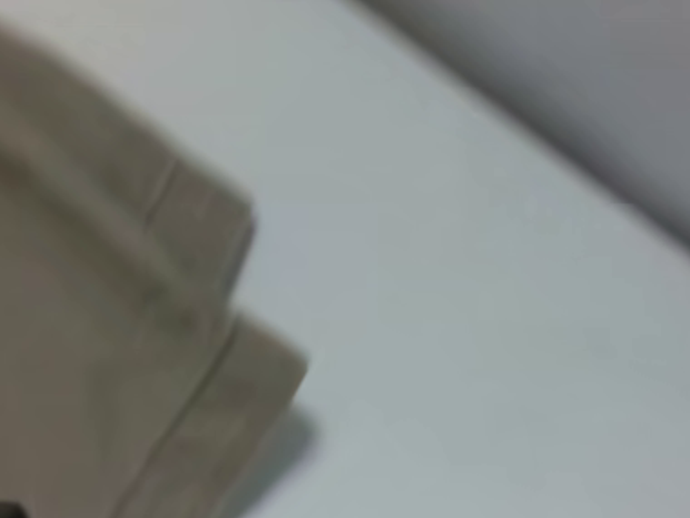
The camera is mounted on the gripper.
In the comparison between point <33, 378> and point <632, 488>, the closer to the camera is point <33, 378>.
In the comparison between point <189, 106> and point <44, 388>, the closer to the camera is point <44, 388>.
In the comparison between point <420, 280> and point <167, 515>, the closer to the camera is point <167, 515>.
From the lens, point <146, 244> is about 29.8 cm away.
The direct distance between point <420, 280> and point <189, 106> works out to 8.7 cm.
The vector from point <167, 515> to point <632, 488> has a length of 15.8 cm.
